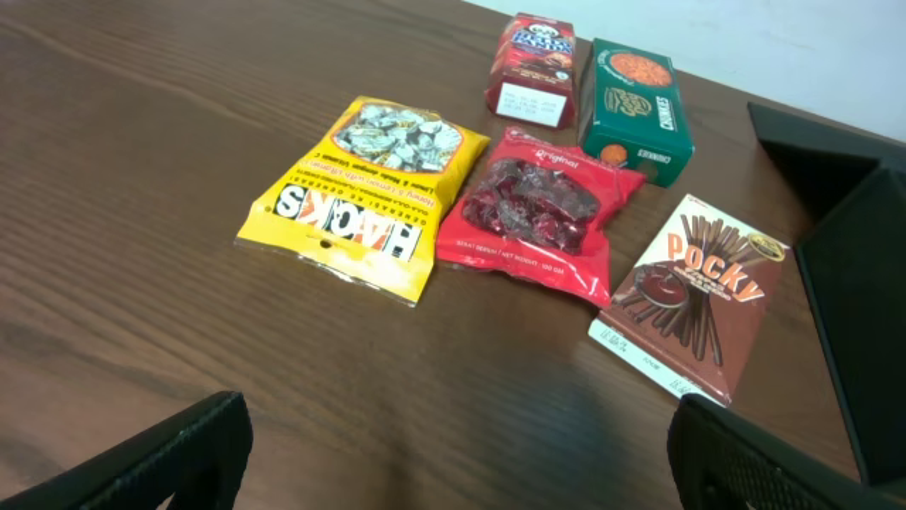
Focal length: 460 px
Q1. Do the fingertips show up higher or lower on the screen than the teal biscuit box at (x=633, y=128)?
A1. The fingertips are lower in the camera image.

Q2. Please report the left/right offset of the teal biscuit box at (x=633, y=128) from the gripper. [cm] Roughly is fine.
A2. Roughly 13 cm to the right.

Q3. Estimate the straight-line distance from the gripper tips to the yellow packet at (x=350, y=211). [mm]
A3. I estimate 196 mm.

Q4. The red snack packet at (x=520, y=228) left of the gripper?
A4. No

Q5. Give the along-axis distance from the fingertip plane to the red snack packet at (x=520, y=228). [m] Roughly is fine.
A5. Around 0.18 m forward.

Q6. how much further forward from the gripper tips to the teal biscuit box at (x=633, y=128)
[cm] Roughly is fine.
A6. 28 cm forward.

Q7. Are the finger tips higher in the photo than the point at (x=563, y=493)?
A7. Yes.

